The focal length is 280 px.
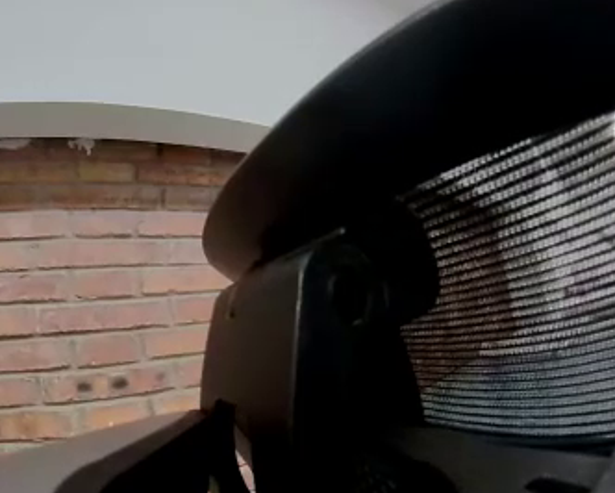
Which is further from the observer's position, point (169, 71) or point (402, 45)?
point (169, 71)

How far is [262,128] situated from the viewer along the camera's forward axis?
0.543m

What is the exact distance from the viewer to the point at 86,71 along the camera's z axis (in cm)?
35.1

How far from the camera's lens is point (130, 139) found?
0.451 metres

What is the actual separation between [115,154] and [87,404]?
47.7cm

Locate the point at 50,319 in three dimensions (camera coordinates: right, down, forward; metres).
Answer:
(-0.406, 0.113, 0.317)

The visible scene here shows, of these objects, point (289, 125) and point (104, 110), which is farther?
point (104, 110)

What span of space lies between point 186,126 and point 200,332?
39.1cm

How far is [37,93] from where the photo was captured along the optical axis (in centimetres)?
29.1

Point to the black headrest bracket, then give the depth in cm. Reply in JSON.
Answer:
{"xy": [306, 362], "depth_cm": 7.7}

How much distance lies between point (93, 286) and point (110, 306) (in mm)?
47

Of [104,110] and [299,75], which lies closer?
[104,110]

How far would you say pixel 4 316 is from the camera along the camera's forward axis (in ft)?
0.885

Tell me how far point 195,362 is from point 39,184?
447mm

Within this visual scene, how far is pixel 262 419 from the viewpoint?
0.265 ft

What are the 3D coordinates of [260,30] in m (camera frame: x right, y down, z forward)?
(-0.097, -0.584, 0.658)

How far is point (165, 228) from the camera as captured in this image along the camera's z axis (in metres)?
0.485

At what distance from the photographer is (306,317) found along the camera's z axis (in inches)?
3.15
